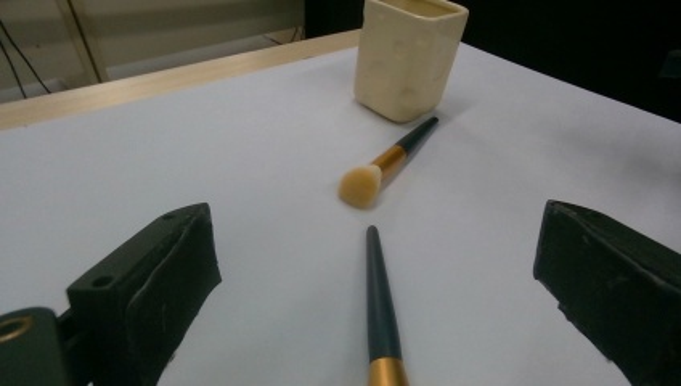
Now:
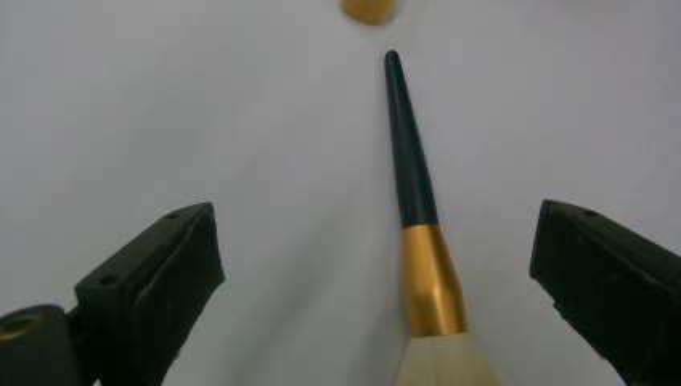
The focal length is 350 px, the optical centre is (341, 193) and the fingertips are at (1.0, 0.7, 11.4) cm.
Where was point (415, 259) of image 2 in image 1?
out of view
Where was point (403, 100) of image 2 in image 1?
[378, 259]
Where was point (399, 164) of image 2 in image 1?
[371, 309]
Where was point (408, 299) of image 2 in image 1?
out of view
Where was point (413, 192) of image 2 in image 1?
[381, 330]
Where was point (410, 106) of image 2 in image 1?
[383, 265]
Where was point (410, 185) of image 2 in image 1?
[379, 326]
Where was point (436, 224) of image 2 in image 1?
[399, 359]
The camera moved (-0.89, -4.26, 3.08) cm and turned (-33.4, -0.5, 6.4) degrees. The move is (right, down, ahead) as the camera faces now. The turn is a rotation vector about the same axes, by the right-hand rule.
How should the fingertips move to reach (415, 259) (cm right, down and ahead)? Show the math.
Match in image 1: out of view, so can't triangulate
Estimated depth ≈ 14.9 cm
Right of the camera = (x - centre x) * depth / focal length = (415 - 341) * 14.9 / 350 = 3.2 cm
Down from the camera = (y - centre y) * depth / focal length = (259 - 193) * 14.9 / 350 = 2.8 cm
Offset = (right, down, depth) - fingertips = (3.2, 2.8, 14.9) - (1.0, 0.7, 11.4) = (2.2, 2.1, 3.5) cm
Between the fingers? no
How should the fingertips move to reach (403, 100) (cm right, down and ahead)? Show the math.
Match in image 1: (378, 259)
Lens distortion: small
Corrected for the turn = (378, 259) rotated by (33.4, 0.5, -6.4) degrees = (379, 42)
Shift in y = 42 - 100 = -58 px
Pixels from centre = 42 - 193 = -151 px
Depth = (focal length * move down - pixels from centre * move ahead) / shift = (350 * (-4.26) - (-151) * 3.08) / (-58) = (-1491 - (-465.08)) / (-58) = -1025.92 / (-58) = 17.7 cm
Right of the camera = (x - centre x) * depth / focal length = (403 - 341) * 17.7 / 350 = 3.1 cm
Down from the camera = (y - centre y) * depth / focal length = (100 - 193) * 17.7 / 350 = -4.7 cm
Offset = (right, down, depth) - fingertips = (3.1, -4.7, 17.7) - (1.0, 0.7, 11.4) = (2.1, -5.4, 6.3) cm
Between the fingers? no
